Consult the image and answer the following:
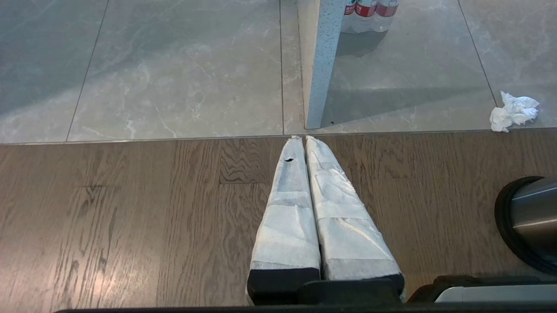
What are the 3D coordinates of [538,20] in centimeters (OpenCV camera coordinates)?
(84.7, -46.0, 91.3)

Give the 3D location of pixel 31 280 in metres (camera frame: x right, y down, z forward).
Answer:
(-0.568, 0.274, 0.655)

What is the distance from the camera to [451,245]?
2.166 feet

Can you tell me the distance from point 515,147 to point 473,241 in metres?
0.30

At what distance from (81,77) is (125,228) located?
519 mm

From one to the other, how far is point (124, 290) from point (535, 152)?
1.08 meters

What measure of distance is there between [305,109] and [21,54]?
93.9 centimetres

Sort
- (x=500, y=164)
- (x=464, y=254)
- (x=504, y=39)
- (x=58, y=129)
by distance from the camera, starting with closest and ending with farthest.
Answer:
(x=464, y=254) → (x=500, y=164) → (x=58, y=129) → (x=504, y=39)

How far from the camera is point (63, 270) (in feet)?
2.17

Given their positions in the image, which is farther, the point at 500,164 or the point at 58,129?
the point at 58,129

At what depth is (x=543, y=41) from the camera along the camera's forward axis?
2.886 ft

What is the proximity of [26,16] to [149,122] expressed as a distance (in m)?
0.67

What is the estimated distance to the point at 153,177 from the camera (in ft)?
2.43

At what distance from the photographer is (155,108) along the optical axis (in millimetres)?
821

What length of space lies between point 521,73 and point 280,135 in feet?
2.45

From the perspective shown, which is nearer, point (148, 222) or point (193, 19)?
point (148, 222)

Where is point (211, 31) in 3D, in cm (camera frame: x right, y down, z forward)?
(-21.9, -43.0, 93.3)

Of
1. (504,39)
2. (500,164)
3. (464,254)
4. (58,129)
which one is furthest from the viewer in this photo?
(504,39)

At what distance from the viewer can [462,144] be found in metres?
0.76

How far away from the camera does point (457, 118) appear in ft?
2.58

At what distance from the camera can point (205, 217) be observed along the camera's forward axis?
0.70 m

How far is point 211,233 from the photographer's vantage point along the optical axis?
683mm
